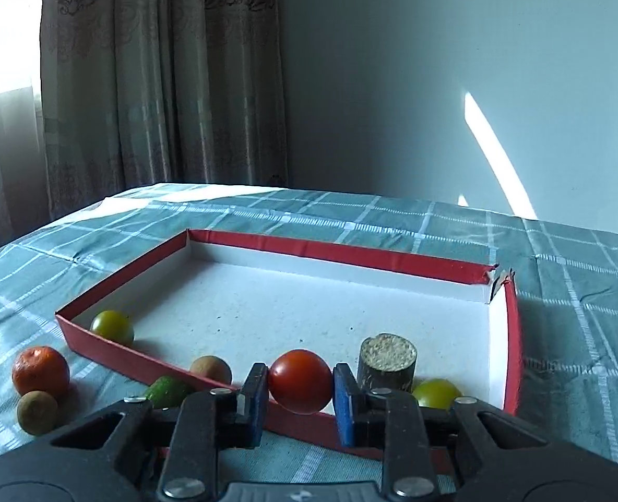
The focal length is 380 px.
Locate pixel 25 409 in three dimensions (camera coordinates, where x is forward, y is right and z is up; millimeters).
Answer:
(177, -173, -93)

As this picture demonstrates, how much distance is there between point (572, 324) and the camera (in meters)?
0.284

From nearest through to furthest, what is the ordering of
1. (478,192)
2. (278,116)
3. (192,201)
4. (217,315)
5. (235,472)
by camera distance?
(235,472)
(217,315)
(192,201)
(478,192)
(278,116)

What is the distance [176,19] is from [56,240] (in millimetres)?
789

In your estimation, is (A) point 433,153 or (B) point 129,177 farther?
(A) point 433,153

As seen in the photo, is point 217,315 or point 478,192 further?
point 478,192

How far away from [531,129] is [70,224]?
1083mm

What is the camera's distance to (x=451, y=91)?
1.000 m

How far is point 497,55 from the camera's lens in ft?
2.869

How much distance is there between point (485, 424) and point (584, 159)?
1.035 meters

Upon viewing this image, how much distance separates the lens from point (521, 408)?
0.208m

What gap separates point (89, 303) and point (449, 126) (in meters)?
1.038

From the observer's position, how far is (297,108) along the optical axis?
1337 millimetres

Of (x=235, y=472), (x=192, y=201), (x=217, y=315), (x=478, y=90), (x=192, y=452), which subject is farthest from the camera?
(x=478, y=90)

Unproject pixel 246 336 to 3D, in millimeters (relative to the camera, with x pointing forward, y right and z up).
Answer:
(290, -47, -65)

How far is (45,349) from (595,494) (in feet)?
0.969

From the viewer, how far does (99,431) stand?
72 mm

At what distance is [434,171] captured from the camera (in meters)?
1.121

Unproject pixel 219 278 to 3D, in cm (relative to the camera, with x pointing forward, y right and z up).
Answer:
(37.5, -8.7, -2.6)

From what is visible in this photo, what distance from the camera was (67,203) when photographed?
2.873 feet

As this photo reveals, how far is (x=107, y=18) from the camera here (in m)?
0.795

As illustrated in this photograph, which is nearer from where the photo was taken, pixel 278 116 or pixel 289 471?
pixel 289 471

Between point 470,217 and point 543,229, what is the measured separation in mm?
117
